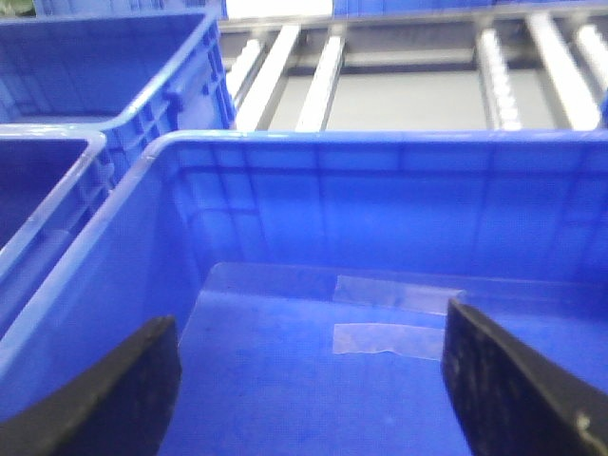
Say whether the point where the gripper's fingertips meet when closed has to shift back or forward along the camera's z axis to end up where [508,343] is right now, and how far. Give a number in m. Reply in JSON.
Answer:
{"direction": "back", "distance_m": 0.024}

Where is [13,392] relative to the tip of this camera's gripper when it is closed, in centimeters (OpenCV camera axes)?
(-16.1, 6.5, 14.3)

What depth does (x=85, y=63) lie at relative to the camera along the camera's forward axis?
0.76 m

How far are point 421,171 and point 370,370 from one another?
0.582 feet

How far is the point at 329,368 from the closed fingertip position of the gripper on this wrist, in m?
0.32

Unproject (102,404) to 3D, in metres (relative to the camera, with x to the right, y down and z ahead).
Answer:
(-0.033, 0.031, 0.078)

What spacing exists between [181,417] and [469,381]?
0.35 metres

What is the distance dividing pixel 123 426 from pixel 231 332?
0.37 metres

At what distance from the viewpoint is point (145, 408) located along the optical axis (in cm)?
9.5

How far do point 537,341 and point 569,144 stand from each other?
17.2 cm

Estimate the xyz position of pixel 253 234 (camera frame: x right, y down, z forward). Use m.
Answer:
(-0.049, 0.017, 0.478)

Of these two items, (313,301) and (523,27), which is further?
(523,27)

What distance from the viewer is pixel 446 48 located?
99.0cm

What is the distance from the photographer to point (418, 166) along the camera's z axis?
38.8cm

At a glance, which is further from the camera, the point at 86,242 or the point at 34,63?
the point at 34,63

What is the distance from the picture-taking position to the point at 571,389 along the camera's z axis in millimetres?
76

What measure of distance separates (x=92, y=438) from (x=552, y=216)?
1.344 feet

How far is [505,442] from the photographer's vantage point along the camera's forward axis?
87 mm

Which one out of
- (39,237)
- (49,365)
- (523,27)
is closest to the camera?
(49,365)

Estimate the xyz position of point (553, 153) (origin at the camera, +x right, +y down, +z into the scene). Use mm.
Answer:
(193, -49, 360)

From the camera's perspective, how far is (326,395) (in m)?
0.40

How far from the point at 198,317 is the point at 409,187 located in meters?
0.24

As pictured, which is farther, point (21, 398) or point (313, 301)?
point (313, 301)

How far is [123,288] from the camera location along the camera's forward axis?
0.36 meters

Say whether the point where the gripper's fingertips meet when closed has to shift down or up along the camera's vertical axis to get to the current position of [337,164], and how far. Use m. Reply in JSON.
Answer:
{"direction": "up", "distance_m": 0.077}

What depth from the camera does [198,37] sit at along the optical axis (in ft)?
1.99

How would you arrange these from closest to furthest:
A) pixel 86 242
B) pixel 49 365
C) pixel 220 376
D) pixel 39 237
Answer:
pixel 49 365, pixel 86 242, pixel 39 237, pixel 220 376
